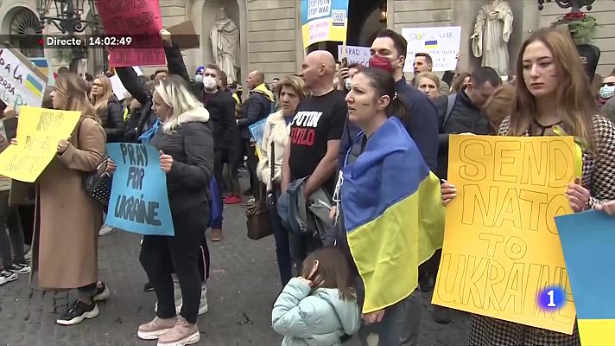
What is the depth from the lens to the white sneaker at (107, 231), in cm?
781.6
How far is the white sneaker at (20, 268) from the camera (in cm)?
611.1
